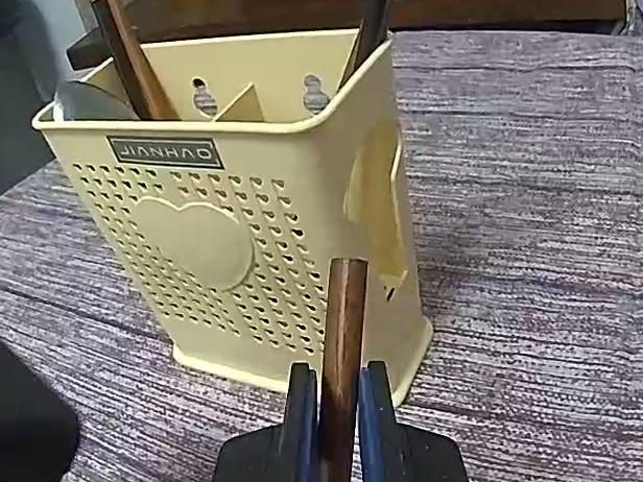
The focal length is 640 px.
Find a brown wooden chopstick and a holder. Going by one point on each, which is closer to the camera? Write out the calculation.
Brown wooden chopstick: at (348, 278), depth: about 13.8 cm
Holder: at (227, 212), depth: about 22.7 cm
Depths: 13.8 < 22.7
Answer: brown wooden chopstick
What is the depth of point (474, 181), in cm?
40.0
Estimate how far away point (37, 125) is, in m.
0.243
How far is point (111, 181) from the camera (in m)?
0.248
